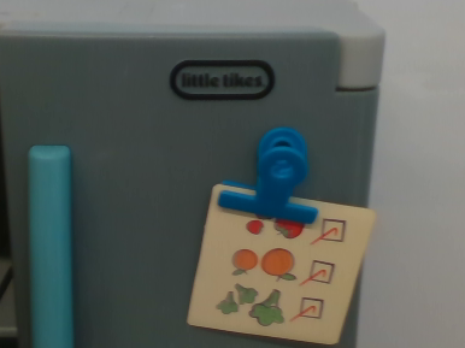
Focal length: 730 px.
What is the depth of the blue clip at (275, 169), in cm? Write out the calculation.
Actual span: about 4.4 cm
Opposite edges: (266, 217), (284, 127)
Span in pixels = sqrt((284 - 266)^2 + (217 - 127)^2) = 92 px
Depth = focal length * actual span / span in pixels = 730 * 4.4 / 92 = 34.9 cm
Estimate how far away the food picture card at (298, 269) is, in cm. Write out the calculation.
Actual span: about 7.7 cm
Opposite edges: (201, 254), (356, 279)
Span in pixels = sqrt((356 - 201)^2 + (279 - 254)^2) = 157 px
Depth = focal length * actual span / span in pixels = 730 * 7.7 / 157 = 35.8 cm
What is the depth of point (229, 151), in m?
0.350
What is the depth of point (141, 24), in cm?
35.3
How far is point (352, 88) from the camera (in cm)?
34.4
